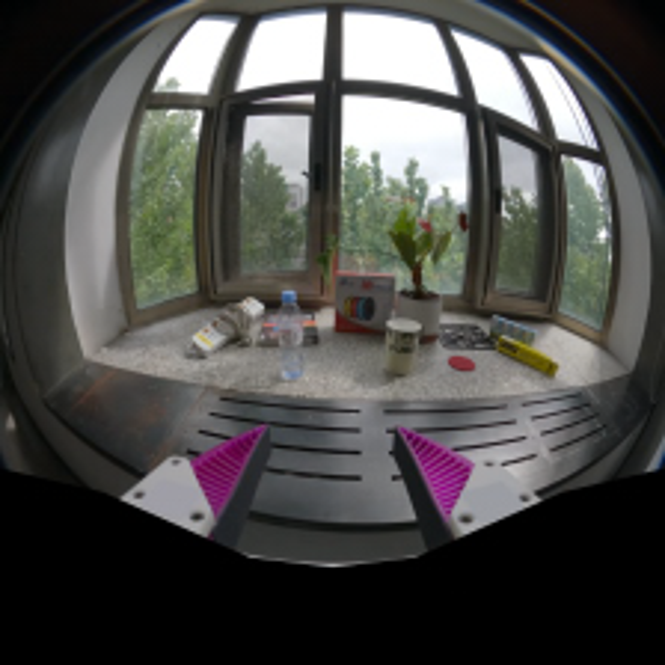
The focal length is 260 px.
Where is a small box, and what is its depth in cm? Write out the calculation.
Location: (363, 304)
Edges: (365, 274), (365, 331)
Size in pixels = 331 − 274 = 57 px
Real size ≈ 20.1 cm
Distance from the camera = focal length × real size / size in pixels = 260 × 20.1 / 57 = 91.7 cm
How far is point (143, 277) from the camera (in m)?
0.936
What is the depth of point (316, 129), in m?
0.852
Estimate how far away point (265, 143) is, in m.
0.948
